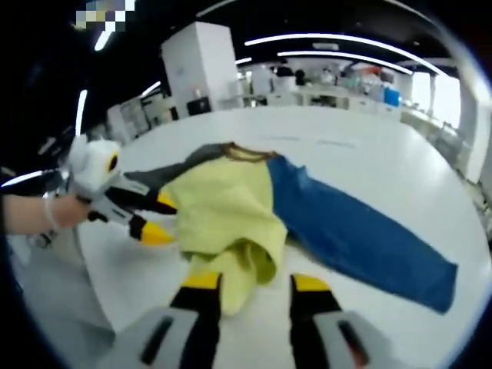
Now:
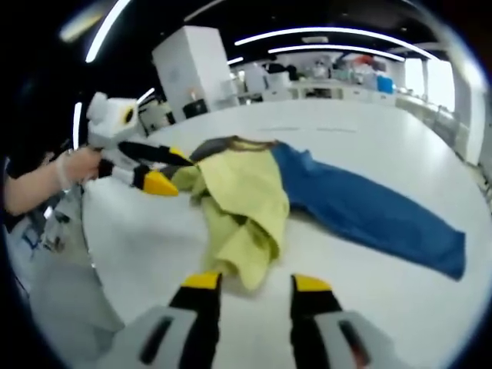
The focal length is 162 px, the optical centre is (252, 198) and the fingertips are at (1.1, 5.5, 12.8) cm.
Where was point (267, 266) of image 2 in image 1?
[253, 288]
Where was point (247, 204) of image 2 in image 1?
[236, 221]
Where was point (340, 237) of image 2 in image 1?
[327, 267]
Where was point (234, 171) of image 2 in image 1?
[227, 183]
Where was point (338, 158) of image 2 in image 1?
[335, 176]
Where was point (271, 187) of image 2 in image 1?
[262, 205]
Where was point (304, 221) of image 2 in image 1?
[293, 245]
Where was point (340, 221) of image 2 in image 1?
[329, 248]
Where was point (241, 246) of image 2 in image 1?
[226, 270]
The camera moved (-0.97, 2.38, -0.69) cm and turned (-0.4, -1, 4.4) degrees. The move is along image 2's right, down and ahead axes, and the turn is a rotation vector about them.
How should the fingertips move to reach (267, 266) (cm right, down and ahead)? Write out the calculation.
In image 1: (253, 288)
Lens distortion: too large to triangulate
Depth by eye ≈ 16.2 cm
Right of the camera ≈ 1.7 cm
Down from the camera ≈ 7.2 cm
Offset = (right, down, depth) - fingertips = (1.7, 7.2, 16.2) - (1.1, 5.5, 12.8) = (0.6, 1.7, 3.4) cm
Between the fingers? no
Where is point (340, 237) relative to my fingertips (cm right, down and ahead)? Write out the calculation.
In image 1: (327, 267)
Lens distortion: too large to triangulate
Depth by eye ≈ 16.3 cm
Right of the camera ≈ 10.1 cm
Down from the camera ≈ 4.5 cm
Offset = (right, down, depth) - fingertips = (10.1, 4.5, 16.3) - (1.1, 5.5, 12.8) = (9.0, -1.0, 3.5) cm
Between the fingers? no
